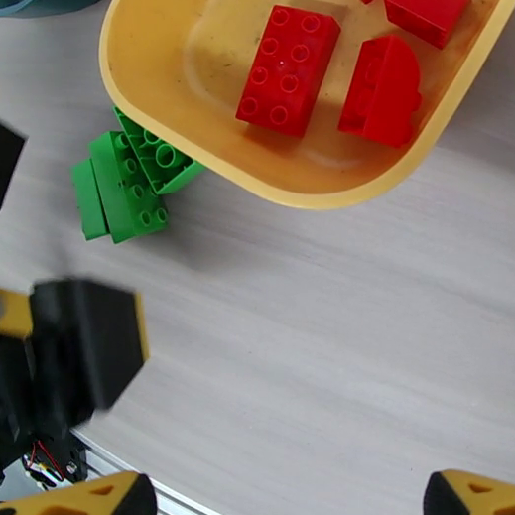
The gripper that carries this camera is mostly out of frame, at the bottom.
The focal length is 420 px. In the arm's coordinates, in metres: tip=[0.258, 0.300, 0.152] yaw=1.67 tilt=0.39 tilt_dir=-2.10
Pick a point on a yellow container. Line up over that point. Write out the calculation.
Yellow container: at (177, 50)
Where the gripper would land: (385, 320)
Offset right in the image ≈ -0.112 m
Offset up in the image ≈ 0.152 m
Image right, in the arm's axes = (cos(yaw), sin(yaw)) = (cos(1.67), sin(1.67)) = (-0.099, 0.995)
Image up, in the arm's axes = (-sin(yaw), cos(yaw)) = (-0.995, -0.099)
Move = offset right × image right + offset up × image up = -0.112 × (-0.099, 0.995) + 0.152 × (-0.995, -0.099) = (-0.140, -0.126) m
Target = tip + move = (0.258, 0.300) + (-0.140, -0.126) = (0.118, 0.174) m
Length of the move = √((-0.140)² + (-0.126)²) = 0.188 m
Lined up before moving (within 0.02 m)? 0.188 ≥ 0.02, so no
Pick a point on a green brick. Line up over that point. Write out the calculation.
Green brick: at (135, 213)
Where the gripper would land: (385, 320)
Offset right in the image ≈ -0.133 m
Offset up in the image ≈ 0.058 m
Image right, in the arm's axes = (cos(yaw), sin(yaw)) = (cos(1.67), sin(1.67)) = (-0.099, 0.995)
Image up, in the arm's axes = (-sin(yaw), cos(yaw)) = (-0.995, -0.099)
Move = offset right × image right + offset up × image up = -0.133 × (-0.099, 0.995) + 0.058 × (-0.995, -0.099) = (-0.045, -0.138) m
Target = tip + move = (0.258, 0.300) + (-0.045, -0.138) = (0.213, 0.162) m
Length of the move = √((-0.045)² + (-0.138)²) = 0.145 m
Lined up before moving (within 0.02 m)? 0.145 ≥ 0.02, so no
